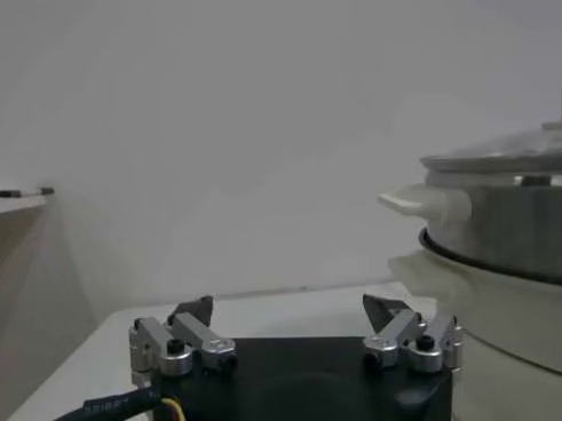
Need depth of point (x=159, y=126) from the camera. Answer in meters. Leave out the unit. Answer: 0.623
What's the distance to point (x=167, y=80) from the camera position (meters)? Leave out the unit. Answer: 0.615
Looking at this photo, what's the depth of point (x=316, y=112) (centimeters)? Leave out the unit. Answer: 62.9
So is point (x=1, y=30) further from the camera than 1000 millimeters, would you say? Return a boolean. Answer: False
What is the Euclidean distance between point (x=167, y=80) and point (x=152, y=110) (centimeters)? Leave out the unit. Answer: 5.5
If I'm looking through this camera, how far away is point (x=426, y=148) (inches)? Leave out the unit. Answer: 25.3
